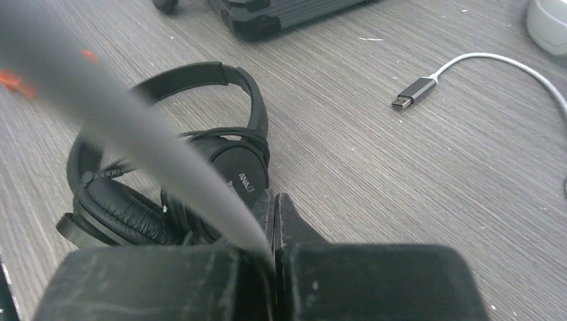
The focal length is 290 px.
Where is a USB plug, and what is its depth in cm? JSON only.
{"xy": [416, 91], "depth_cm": 25.2}
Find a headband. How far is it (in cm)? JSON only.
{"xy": [188, 77], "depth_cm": 26.2}
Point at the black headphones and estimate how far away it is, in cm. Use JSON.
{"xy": [115, 217], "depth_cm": 14.5}
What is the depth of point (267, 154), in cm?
20.6
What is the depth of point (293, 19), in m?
0.306
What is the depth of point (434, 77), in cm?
26.0
